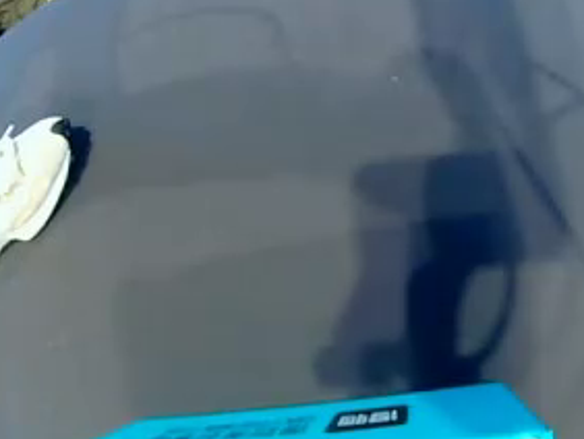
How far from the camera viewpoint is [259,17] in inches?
17.73

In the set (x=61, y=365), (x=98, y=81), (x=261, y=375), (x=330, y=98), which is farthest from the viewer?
(x=98, y=81)

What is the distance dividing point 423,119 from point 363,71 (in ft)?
0.25

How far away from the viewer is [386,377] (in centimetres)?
34.5

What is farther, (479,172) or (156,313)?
(156,313)

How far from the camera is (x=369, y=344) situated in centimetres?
35.4

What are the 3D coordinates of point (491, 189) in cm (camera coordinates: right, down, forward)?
(16.8, -3.2, 35.1)

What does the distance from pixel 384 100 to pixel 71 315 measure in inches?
15.65

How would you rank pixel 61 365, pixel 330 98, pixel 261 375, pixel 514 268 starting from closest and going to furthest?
pixel 514 268 → pixel 261 375 → pixel 330 98 → pixel 61 365

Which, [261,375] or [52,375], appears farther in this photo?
[52,375]

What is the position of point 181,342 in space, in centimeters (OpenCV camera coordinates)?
(-11.0, 11.2, 40.4)

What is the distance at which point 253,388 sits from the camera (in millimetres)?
375

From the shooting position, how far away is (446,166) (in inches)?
14.37

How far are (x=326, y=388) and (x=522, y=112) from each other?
0.31m

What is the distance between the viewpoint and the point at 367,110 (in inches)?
15.54

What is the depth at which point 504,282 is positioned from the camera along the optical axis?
13.10 inches

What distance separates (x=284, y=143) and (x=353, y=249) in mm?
120

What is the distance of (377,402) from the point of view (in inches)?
12.70

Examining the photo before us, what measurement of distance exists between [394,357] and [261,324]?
0.12 metres

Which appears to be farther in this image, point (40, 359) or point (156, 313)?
point (40, 359)

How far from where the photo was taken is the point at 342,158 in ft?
1.28

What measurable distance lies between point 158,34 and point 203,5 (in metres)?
0.06

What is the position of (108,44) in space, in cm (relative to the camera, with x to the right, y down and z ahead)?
(-24.9, -24.0, 51.2)
